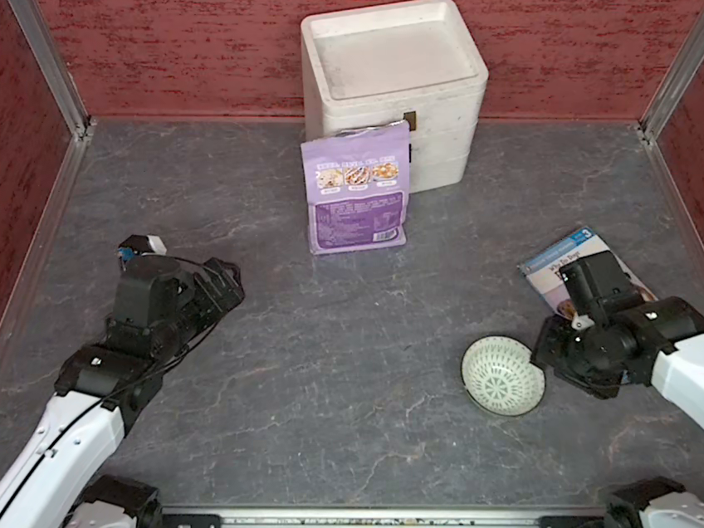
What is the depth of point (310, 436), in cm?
84.4
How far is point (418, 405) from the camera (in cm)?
87.3
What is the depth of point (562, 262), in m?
1.010
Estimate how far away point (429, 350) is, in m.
0.929
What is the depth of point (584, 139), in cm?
120.9
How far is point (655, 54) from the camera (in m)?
1.139
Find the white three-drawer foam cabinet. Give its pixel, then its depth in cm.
(424, 66), 98.9 cm
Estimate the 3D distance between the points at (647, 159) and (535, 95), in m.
0.255
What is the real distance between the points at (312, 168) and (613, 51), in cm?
63.4
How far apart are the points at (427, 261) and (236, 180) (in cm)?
38.9
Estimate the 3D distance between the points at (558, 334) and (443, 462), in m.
0.244
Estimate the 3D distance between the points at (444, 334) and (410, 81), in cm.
40.2
